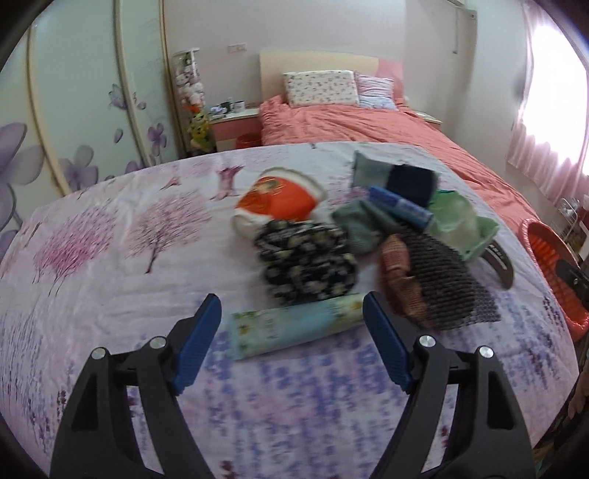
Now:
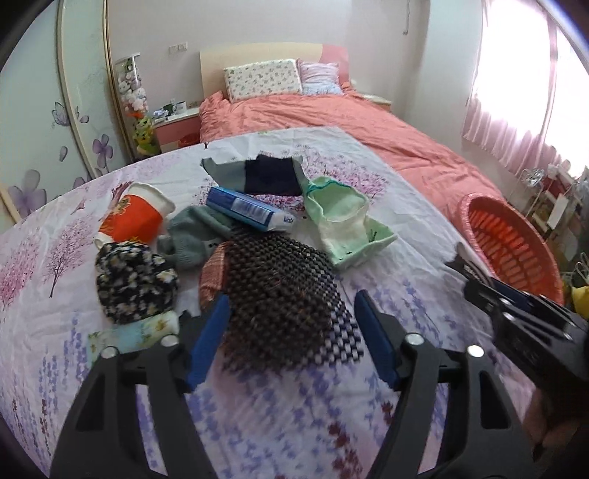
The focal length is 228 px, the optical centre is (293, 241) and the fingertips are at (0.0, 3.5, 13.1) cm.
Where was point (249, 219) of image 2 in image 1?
[413, 218]
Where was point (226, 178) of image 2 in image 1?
[364, 179]
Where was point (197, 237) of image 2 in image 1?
[367, 227]
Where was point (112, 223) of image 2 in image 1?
[260, 201]
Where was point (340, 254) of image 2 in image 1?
[462, 252]
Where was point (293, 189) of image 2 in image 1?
[419, 197]
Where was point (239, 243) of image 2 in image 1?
[405, 235]
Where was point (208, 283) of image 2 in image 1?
[400, 265]
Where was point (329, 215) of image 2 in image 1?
[443, 222]
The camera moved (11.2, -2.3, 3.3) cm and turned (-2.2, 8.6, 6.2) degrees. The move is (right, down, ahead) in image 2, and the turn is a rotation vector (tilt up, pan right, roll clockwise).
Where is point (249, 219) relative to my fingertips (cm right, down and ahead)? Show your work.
Same point in image 1: (413, 218)
Lens distortion: too large to triangulate
Depth ≈ 16.9 cm
Right of the camera = (x - centre x) · depth / focal length = (249 - 293) · 16.9 / 228 = -3.3 cm
Down from the camera = (y - centre y) · depth / focal length = (219 - 241) · 16.9 / 228 = -1.6 cm
Offset = (right, down, depth) - fingertips = (-3.3, -1.6, 16.9) - (0.0, 3.5, 13.1) = (-3.3, -5.1, 3.8) cm
Between the fingers? no
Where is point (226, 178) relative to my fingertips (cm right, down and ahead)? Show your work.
Same point in image 1: (364, 179)
Lens distortion: too large to triangulate
Depth ≈ 21.2 cm
Right of the camera ≈ -6.6 cm
Down from the camera ≈ -6.2 cm
Offset = (right, down, depth) - fingertips = (-6.6, -6.2, 21.2) - (0.0, 3.5, 13.1) = (-6.6, -9.7, 8.1) cm
Between the fingers? no
